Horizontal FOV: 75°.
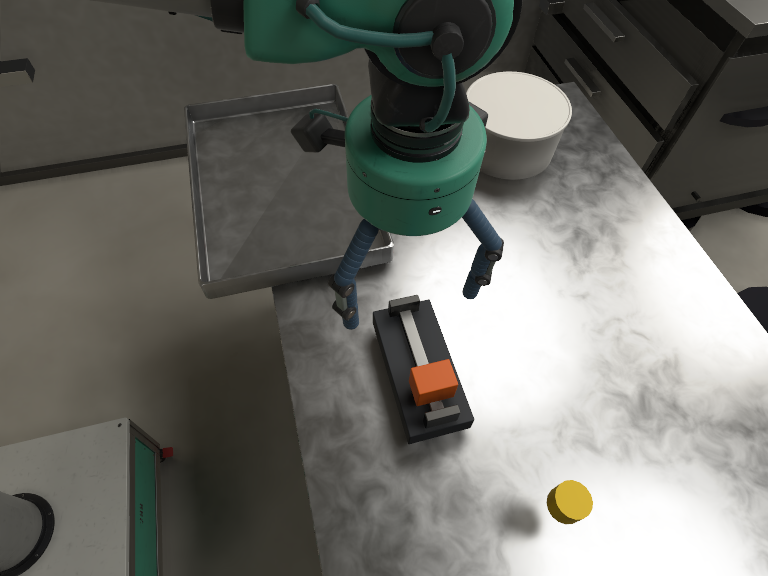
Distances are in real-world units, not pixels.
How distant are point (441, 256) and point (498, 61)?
1.754m

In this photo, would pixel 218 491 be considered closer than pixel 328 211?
No

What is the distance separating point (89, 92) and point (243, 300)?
109.3cm

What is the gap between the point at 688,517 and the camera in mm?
867

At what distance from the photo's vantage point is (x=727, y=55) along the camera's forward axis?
59.39 inches

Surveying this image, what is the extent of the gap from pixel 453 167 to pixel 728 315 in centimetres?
104.1

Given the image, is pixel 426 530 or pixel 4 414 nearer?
pixel 426 530

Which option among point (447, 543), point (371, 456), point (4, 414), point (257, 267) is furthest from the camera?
point (4, 414)

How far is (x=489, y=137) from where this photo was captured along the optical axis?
122.0 cm

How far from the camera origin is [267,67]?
220.9 cm

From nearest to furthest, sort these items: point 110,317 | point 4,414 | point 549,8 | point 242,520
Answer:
point 242,520 < point 4,414 < point 110,317 < point 549,8

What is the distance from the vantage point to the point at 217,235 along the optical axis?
1174mm

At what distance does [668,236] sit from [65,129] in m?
2.364

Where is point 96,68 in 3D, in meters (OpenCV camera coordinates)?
(-1.153, -0.880, 2.023)

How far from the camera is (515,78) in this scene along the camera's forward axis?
1315 mm

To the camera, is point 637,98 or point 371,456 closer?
point 371,456

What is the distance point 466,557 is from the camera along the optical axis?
32.52 inches

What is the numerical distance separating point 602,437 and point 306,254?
714 mm

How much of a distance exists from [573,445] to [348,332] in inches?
19.00

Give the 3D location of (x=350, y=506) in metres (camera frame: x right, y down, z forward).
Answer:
(-0.057, 0.375, 0.865)

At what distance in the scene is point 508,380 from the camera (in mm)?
999

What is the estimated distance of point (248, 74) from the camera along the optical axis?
2212 mm

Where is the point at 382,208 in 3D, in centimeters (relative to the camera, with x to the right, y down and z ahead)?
(-0.1, -5.6, 35.7)
